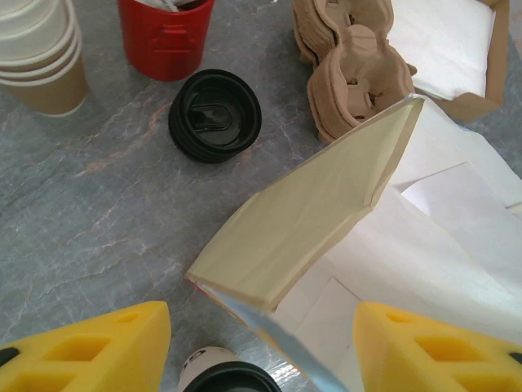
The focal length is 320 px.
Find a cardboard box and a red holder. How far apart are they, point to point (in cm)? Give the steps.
Cardboard box: at (489, 73), depth ≈ 48.7 cm
Red holder: at (165, 33), depth ≈ 28.9 cm
Difference in the image plane ≈ 44.2 cm
Depth difference = 48.7 − 28.9 = 19.8 cm
Distance = √(difference in the image plane² + depth difference²) = √(44.2² + 19.8²) = 48.4 cm
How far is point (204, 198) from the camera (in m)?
0.36
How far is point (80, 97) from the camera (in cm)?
32.9
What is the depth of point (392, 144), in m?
0.13
